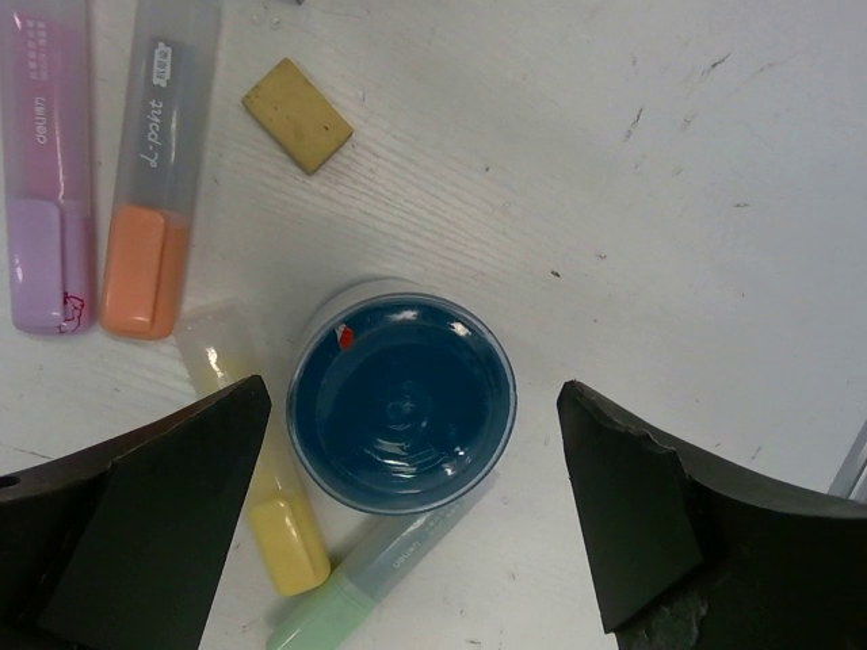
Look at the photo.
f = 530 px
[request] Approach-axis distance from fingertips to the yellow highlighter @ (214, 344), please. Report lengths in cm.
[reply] Around 4.0 centimetres to go.
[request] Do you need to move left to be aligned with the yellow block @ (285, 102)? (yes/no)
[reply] yes
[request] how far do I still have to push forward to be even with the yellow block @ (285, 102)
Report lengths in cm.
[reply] 9.1 centimetres more.
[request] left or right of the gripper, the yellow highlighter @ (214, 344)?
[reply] Easy: left.
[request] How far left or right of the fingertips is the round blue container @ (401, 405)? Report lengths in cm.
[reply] I'd say 0.3 centimetres left.
